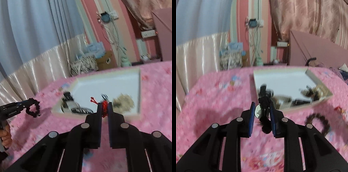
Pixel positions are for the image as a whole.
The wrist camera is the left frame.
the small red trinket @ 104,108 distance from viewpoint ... 11.7 cm.
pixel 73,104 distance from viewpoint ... 39.2 cm.
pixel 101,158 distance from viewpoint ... 19.7 cm.
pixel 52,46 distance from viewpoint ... 74.9 cm.
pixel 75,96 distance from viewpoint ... 48.2 cm.
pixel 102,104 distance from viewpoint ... 12.0 cm.
